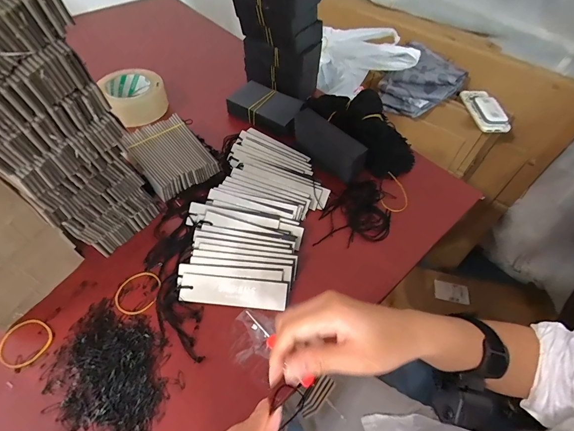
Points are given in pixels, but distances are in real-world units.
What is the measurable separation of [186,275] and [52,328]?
153 millimetres

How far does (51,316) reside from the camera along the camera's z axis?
36.1 centimetres

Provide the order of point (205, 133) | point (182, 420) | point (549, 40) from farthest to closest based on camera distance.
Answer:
1. point (549, 40)
2. point (205, 133)
3. point (182, 420)

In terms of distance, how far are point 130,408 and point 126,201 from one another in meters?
0.23

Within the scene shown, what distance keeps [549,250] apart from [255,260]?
1099 millimetres

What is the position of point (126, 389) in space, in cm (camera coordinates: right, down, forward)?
(-16.0, 17.4, 31.6)

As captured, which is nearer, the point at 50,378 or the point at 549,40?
the point at 50,378

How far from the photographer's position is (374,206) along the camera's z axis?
0.47m

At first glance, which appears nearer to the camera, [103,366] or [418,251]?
[103,366]

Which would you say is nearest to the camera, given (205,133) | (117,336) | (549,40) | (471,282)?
(117,336)

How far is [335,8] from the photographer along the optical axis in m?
1.09

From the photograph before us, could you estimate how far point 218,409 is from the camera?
1.041 ft

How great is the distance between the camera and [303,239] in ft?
1.42

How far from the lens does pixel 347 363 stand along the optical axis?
0.790ft

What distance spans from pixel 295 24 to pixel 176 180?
0.31 m

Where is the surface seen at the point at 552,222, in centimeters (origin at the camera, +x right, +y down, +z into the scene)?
(84.2, 2.3, 100.4)

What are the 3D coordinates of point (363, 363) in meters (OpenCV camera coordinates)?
(0.058, 0.113, 0.242)

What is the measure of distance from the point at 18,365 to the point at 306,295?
0.32m

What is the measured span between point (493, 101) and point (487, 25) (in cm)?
33.6

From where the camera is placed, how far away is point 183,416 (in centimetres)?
31.3

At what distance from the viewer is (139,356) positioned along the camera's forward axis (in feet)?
1.10

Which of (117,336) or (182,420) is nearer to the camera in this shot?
(182,420)

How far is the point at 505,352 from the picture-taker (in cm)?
30.5
